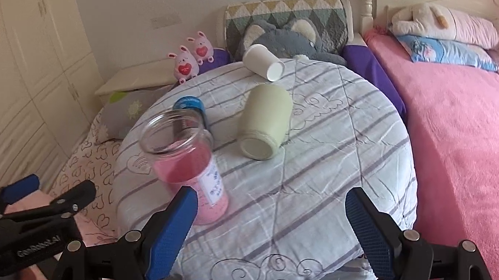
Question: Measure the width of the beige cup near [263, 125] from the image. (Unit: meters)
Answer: Around 0.071 m across.

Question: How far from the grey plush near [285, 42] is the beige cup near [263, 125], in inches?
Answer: About 32.2 in, straight-line.

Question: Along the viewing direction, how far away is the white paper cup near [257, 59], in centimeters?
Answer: It's roughly 51.5 cm from the lens.

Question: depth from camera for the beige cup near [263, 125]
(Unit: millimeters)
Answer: Approximately 311 mm.

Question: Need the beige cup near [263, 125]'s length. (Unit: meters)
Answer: Somewhere around 0.120 m.

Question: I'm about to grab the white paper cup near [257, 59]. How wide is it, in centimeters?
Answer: Close to 6.0 cm.

